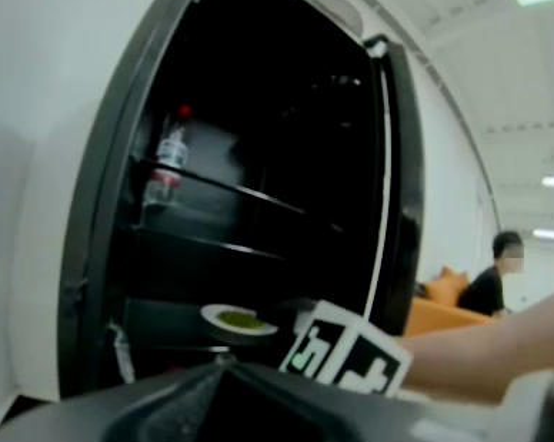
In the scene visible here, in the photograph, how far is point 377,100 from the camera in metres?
0.354

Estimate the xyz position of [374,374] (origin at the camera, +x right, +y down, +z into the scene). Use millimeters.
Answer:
(71, 98, 122)

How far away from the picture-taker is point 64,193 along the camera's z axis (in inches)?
13.65

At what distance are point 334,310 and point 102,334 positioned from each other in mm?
193

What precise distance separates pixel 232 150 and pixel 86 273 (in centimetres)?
45.9

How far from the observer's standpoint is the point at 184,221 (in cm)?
43.9

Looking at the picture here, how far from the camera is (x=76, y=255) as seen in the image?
0.108 m

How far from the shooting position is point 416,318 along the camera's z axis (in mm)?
1184

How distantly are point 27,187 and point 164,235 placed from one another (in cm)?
44.5

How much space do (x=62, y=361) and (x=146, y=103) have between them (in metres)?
0.226

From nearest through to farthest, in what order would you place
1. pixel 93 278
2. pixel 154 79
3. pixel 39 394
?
pixel 93 278, pixel 154 79, pixel 39 394

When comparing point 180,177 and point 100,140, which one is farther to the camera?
point 180,177

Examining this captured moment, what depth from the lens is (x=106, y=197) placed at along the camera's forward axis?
12.5 cm

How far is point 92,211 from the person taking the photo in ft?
0.385

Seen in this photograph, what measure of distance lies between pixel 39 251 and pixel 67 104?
375mm

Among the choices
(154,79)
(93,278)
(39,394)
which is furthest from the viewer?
(39,394)

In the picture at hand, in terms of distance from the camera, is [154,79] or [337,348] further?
[154,79]

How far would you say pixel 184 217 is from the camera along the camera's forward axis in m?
0.440

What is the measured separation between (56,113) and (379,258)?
2.429ft

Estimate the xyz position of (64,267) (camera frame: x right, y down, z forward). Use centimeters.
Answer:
(-14.8, 2.8, 10.3)

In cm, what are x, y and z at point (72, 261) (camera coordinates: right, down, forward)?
(-14.2, 2.4, 10.6)

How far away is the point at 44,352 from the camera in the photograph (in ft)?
0.845
